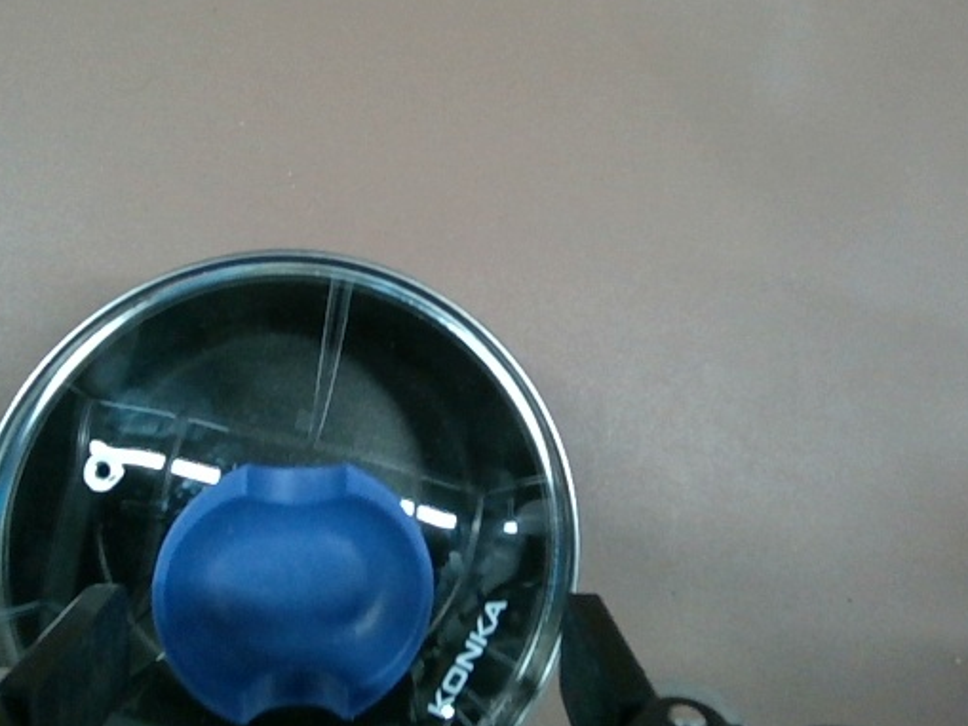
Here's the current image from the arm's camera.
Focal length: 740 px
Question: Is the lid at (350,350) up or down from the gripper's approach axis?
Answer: up

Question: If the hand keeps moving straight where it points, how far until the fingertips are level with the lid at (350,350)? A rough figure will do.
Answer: 0.13 m

